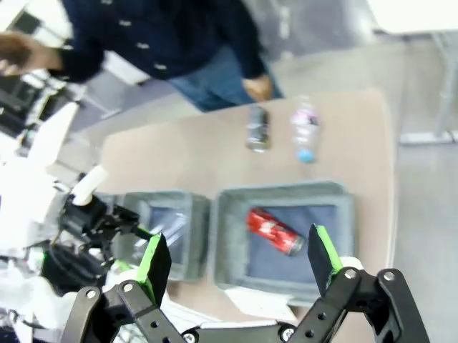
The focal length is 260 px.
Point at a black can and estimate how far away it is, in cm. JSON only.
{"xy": [257, 128], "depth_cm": 64.8}
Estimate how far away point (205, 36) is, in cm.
68.0
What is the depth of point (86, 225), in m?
0.396
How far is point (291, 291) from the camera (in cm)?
49.6
